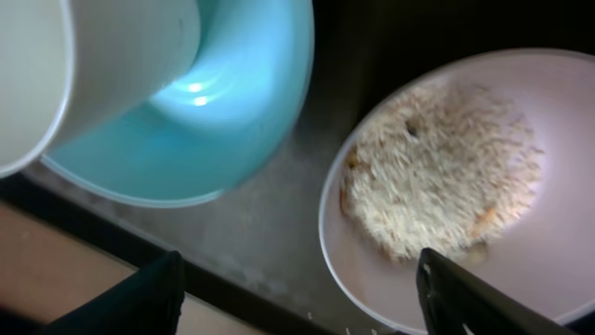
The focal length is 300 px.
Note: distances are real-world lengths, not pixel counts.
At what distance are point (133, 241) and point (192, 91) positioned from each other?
0.351ft

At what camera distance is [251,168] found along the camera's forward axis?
0.382 ft

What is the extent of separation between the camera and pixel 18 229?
19.3cm

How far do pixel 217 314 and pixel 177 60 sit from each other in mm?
168

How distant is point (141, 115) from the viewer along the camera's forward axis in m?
0.15

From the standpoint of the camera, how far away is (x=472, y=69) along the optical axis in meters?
0.13

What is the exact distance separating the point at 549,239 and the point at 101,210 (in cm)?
24.6

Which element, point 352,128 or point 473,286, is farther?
point 352,128

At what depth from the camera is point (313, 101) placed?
14.5cm

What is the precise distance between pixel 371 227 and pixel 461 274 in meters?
0.09

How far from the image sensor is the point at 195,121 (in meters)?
0.15

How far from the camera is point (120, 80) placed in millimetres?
78

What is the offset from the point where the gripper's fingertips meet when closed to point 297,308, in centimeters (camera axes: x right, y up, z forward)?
(0.2, -6.0, 10.5)

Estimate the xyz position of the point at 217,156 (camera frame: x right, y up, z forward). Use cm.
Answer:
(-3.6, 0.4, 14.0)

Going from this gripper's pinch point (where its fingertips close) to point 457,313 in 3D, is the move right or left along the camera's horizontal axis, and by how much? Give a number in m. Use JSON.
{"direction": "right", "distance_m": 0.040}

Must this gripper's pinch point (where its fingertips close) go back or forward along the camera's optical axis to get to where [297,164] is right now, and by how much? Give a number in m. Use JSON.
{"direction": "forward", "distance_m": 0.064}

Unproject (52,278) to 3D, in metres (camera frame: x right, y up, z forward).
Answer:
(-0.168, -0.078, 0.208)

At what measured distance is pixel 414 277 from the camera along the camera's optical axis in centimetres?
17.2

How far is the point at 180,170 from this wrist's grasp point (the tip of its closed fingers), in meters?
0.07

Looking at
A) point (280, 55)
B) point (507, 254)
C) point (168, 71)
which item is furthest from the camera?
point (507, 254)

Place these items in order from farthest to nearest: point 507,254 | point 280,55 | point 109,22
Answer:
point 507,254, point 280,55, point 109,22

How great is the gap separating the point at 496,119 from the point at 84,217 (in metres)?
0.23

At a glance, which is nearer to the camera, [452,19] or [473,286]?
[473,286]

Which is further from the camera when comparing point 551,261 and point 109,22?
point 551,261

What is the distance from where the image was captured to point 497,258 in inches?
6.34

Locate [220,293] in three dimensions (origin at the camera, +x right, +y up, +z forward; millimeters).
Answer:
(-49, -84, 199)

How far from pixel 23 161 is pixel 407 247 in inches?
6.63
